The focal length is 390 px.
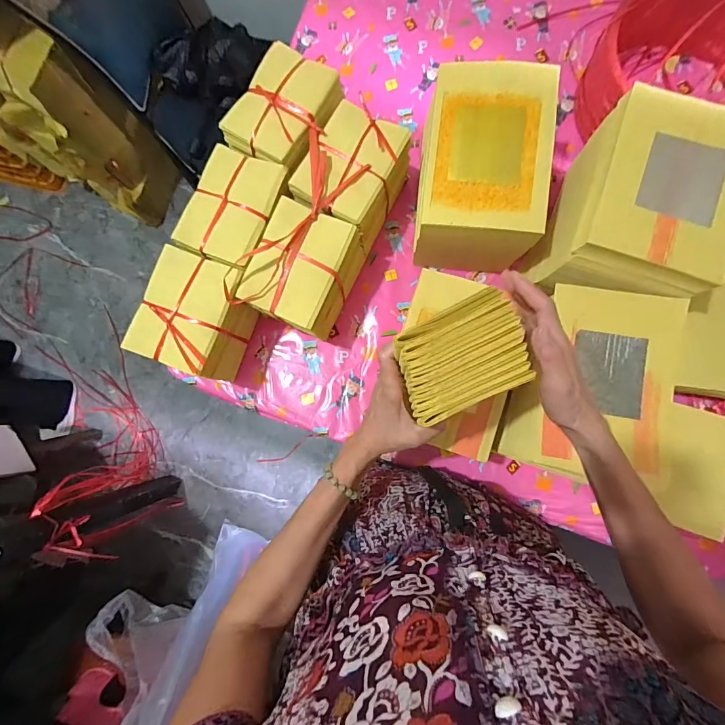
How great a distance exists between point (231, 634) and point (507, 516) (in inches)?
12.23

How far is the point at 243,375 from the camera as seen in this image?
0.668 meters

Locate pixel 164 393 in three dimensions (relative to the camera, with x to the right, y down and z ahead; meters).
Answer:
(-0.733, 0.116, 1.437)

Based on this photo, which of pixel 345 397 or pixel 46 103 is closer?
pixel 345 397

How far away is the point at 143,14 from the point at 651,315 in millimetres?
1294

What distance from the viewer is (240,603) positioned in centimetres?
37.0

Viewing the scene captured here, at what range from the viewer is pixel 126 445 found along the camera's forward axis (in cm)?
141.1

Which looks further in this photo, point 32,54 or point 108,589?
point 108,589

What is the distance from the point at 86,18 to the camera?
2.816 ft

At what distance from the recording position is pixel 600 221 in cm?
47.2

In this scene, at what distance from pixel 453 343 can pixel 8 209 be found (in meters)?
1.949

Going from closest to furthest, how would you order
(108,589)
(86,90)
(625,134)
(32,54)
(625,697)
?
(625,697), (625,134), (32,54), (86,90), (108,589)

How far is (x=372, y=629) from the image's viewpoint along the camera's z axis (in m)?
0.241

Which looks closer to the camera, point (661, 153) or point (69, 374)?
point (661, 153)

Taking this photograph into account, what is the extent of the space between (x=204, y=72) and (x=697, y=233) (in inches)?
44.89

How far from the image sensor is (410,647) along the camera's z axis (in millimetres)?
222

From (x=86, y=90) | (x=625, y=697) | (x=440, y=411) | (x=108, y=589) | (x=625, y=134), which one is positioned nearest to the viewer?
(x=625, y=697)

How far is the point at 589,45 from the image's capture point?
27.37 inches

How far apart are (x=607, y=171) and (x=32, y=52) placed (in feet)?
4.163

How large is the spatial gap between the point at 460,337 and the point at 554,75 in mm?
418

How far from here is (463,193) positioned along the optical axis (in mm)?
513

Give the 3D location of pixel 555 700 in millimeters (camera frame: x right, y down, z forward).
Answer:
(99, 173, 199)

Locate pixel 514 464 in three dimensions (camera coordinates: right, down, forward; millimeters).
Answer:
(244, 163, 621)
